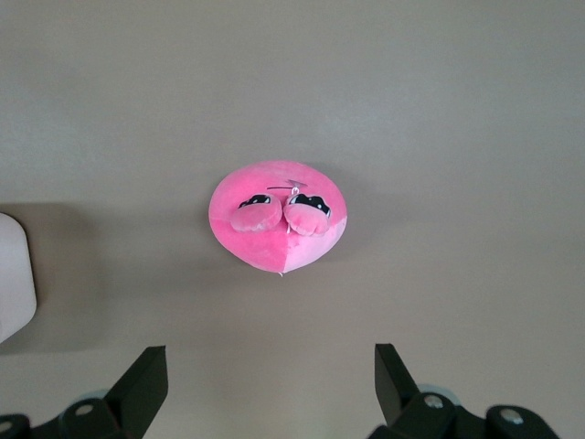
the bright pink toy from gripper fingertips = 23.2 centimeters
